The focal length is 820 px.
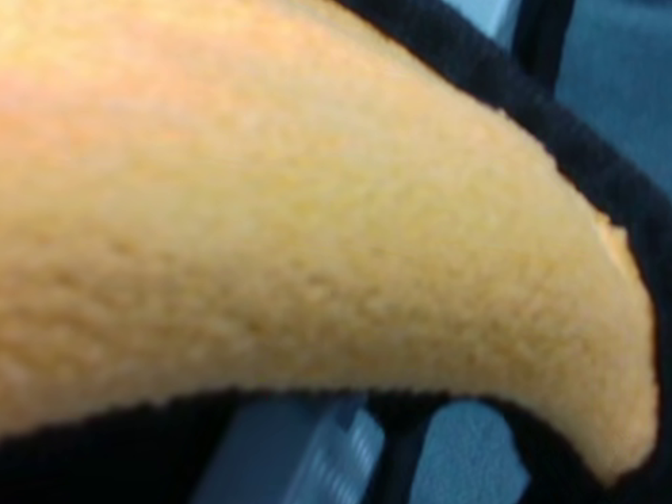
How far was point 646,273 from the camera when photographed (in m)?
0.085

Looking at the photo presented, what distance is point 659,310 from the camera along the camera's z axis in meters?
0.084

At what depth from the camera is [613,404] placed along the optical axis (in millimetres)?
81

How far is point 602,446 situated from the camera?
84 millimetres

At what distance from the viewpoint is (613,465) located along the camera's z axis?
0.283 feet

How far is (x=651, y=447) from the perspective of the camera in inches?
3.37

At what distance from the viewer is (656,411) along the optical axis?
0.277 ft

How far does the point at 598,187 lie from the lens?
9.0 cm

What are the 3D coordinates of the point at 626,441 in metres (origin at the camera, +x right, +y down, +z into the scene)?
(0.029, 0.019, 0.084)

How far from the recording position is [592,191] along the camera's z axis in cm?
8.9
